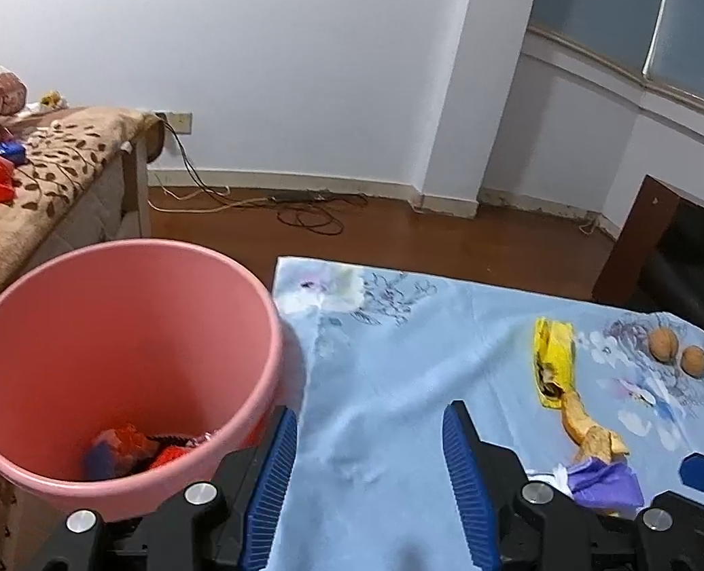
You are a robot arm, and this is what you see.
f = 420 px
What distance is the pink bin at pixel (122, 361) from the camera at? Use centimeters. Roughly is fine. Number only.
35
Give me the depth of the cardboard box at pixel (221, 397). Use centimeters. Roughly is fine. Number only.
cardboard box not visible
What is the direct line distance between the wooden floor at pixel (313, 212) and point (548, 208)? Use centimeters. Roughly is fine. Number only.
140
